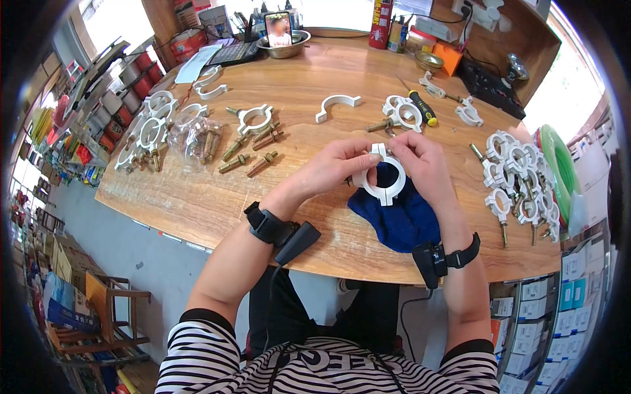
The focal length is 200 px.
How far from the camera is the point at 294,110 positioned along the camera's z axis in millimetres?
409

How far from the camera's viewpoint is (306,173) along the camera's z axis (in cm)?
23.6

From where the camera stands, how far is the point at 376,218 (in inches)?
11.68

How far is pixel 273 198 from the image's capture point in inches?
9.62

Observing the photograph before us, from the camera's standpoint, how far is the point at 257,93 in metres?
0.442

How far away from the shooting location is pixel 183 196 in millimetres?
338

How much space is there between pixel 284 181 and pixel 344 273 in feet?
0.511

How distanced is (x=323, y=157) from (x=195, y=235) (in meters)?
0.262

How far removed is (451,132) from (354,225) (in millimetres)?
338

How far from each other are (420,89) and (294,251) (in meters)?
0.525

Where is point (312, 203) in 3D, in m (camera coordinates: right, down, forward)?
(-0.007, 0.007, 0.323)

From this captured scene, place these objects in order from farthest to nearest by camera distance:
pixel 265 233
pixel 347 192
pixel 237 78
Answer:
1. pixel 237 78
2. pixel 347 192
3. pixel 265 233

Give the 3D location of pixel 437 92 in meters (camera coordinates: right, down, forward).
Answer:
(0.343, -0.303, 0.443)

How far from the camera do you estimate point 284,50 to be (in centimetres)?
47.2

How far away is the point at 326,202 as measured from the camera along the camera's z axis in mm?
322

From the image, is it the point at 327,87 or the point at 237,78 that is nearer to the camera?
the point at 327,87

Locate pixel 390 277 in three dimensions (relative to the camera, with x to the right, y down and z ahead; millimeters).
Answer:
(111, 118, 273)

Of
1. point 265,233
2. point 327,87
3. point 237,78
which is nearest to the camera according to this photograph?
point 265,233

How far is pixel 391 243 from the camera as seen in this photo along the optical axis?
0.949 feet

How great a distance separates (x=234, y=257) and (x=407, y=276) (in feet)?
0.820

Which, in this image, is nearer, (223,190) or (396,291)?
(223,190)

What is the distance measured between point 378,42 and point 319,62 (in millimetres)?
245

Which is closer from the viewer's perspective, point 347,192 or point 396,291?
point 347,192
